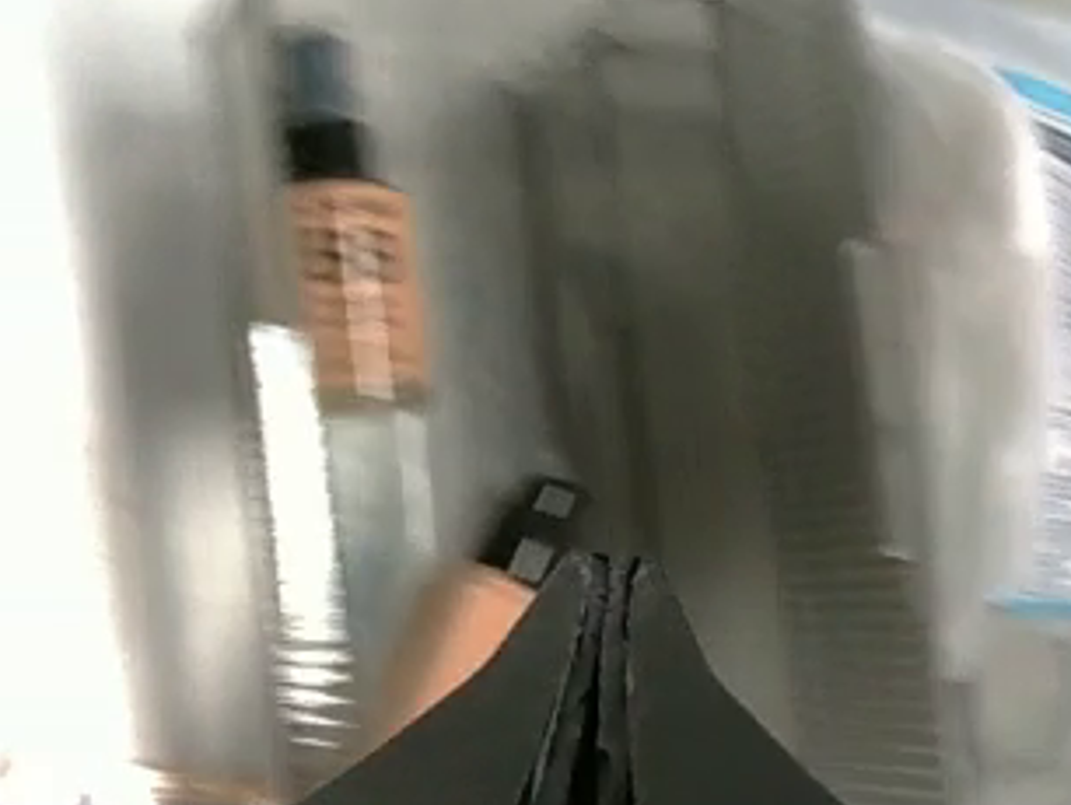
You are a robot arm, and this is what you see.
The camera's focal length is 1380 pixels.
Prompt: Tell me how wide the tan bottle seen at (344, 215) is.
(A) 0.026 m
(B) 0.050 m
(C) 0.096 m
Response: (A)

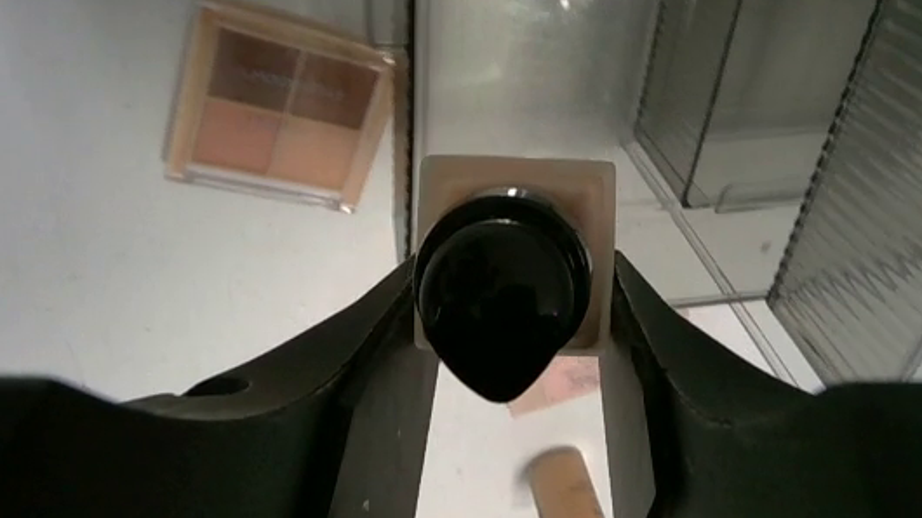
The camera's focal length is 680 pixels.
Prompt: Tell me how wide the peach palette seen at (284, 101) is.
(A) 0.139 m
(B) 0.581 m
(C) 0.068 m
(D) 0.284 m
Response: (C)

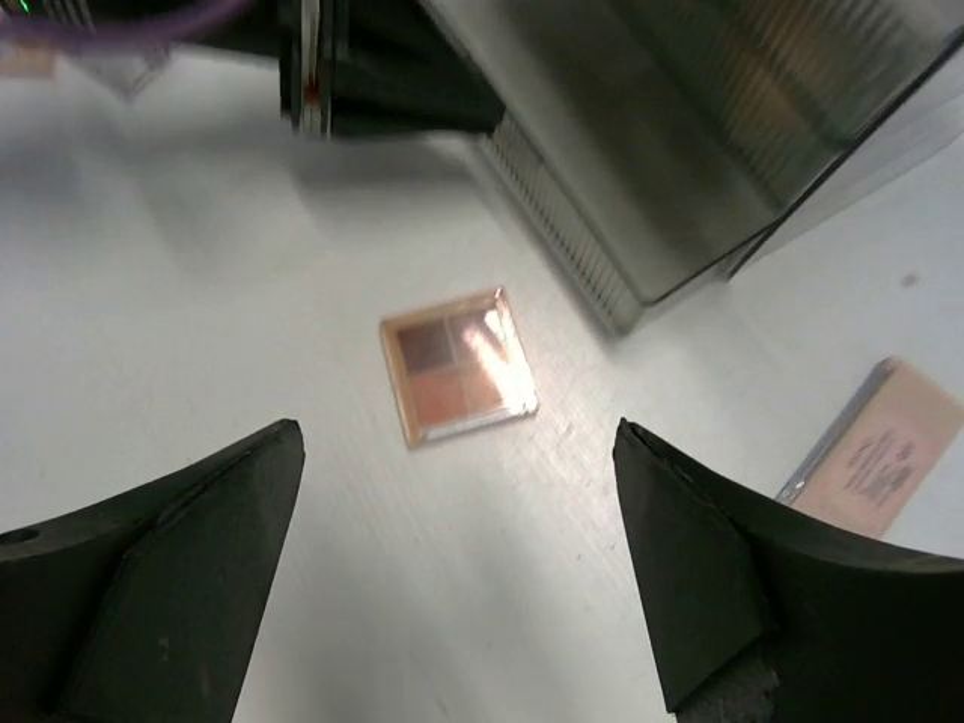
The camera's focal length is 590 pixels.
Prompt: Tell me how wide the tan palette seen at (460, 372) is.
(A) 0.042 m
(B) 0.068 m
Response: (B)

